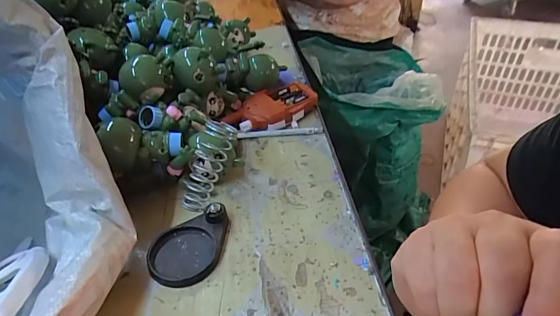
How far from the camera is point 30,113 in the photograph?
33.0cm

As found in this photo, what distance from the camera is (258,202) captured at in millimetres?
423

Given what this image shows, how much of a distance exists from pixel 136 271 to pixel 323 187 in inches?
8.45

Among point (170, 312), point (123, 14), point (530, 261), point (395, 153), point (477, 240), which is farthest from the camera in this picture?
point (395, 153)

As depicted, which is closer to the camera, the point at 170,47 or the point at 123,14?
the point at 170,47

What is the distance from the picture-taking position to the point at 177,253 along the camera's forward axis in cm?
36.8

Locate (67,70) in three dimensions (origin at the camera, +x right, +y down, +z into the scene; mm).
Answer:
(-179, -73, 319)

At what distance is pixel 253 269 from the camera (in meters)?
0.356

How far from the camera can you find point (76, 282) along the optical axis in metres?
0.278

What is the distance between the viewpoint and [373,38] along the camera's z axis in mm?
1082

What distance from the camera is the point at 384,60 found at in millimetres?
1059

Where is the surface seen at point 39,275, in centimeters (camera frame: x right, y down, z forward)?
(-19.3, 9.4, 30.3)

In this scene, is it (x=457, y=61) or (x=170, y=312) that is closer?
(x=170, y=312)

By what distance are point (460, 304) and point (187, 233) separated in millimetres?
283

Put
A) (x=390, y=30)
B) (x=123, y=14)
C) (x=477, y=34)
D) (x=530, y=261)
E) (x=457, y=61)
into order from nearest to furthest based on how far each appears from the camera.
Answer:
(x=530, y=261), (x=123, y=14), (x=390, y=30), (x=477, y=34), (x=457, y=61)

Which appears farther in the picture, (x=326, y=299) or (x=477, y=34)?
(x=477, y=34)

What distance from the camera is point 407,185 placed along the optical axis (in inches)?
39.25

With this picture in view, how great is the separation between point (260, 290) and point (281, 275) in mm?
24

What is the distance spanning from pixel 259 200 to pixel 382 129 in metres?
0.465

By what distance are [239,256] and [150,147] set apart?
148 millimetres

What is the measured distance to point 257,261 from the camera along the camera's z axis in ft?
1.188

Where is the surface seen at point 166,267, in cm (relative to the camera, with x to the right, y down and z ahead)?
(-10.5, 10.2, 35.3)

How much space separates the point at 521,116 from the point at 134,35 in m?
1.603
